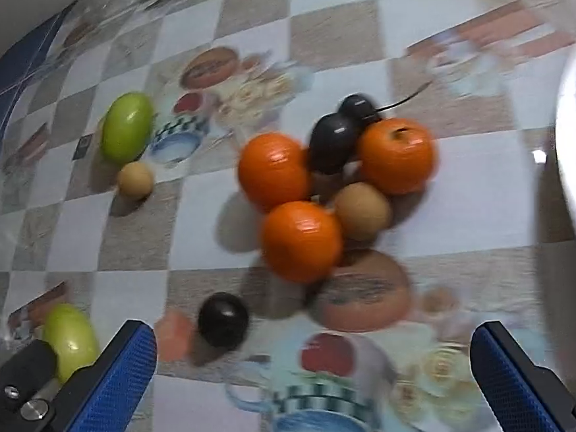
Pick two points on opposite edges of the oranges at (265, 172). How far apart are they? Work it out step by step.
Real span: about 3.4 cm
Edge pixels: (239, 181), (306, 158)
Span in pixels = sqrt((306 - 239)^2 + (181 - 158)^2) = 71 px
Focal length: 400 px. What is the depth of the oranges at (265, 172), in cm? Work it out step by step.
Distance from the camera = focal length * real span / span in pixels = 400 * 3.4 / 71 = 19.2 cm
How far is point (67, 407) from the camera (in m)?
0.067
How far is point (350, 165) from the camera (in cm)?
20.5
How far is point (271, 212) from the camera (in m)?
0.180
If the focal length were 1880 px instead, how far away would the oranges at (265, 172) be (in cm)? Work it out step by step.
Distance from the camera = focal length * real span / span in pixels = 1880 * 3.4 / 71 = 90.0 cm
